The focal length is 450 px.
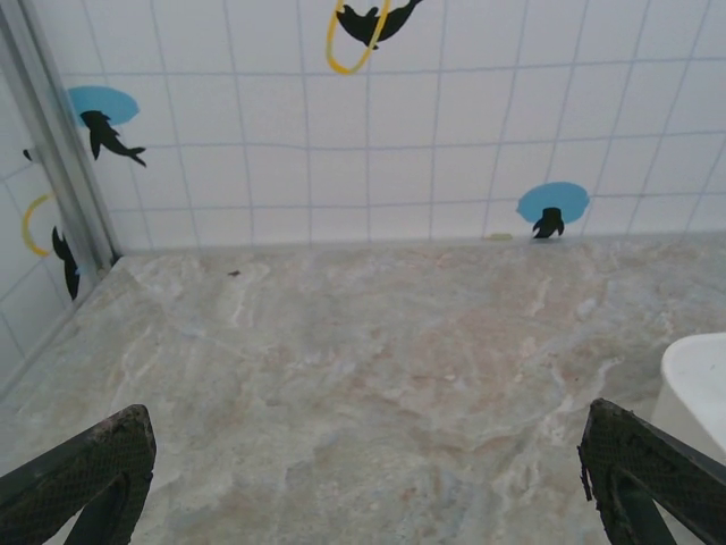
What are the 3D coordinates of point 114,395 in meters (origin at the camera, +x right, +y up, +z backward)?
(-0.196, -0.095, -0.348)

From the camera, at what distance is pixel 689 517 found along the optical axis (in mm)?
65

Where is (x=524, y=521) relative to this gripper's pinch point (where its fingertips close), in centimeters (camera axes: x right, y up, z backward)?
(9.5, -11.3, -16.5)

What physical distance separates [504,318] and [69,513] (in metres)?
0.392

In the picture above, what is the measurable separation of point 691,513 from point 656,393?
0.330 meters

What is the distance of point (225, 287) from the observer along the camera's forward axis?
0.469 meters

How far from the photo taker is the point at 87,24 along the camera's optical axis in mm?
438

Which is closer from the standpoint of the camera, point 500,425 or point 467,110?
point 500,425

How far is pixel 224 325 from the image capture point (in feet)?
1.373

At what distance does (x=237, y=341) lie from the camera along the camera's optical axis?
399mm

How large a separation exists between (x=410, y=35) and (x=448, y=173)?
0.516ft

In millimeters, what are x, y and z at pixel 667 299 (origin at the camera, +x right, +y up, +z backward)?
(303, -24, -436)

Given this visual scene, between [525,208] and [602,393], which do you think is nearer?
[602,393]

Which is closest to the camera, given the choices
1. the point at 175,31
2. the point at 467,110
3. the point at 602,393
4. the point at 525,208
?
the point at 602,393

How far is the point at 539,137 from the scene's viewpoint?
51.4cm

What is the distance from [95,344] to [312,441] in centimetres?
23.0

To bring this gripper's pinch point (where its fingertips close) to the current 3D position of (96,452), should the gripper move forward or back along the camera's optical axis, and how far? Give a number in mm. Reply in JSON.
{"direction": "back", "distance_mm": 20}

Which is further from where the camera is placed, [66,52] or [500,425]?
[66,52]

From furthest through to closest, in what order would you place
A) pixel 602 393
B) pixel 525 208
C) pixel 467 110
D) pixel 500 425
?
pixel 525 208 → pixel 467 110 → pixel 602 393 → pixel 500 425

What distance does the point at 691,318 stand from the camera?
16.16 inches

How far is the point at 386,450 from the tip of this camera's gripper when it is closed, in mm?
226

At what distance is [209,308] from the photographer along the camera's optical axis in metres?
0.441

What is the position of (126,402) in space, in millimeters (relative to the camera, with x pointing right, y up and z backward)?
(-183, -99, -342)

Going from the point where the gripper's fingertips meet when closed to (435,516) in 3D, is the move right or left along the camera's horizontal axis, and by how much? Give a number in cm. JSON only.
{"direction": "right", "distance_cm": 4.3}

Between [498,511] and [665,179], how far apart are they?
48.3cm

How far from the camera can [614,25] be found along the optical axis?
1.481 ft

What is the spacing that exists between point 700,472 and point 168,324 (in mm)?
427
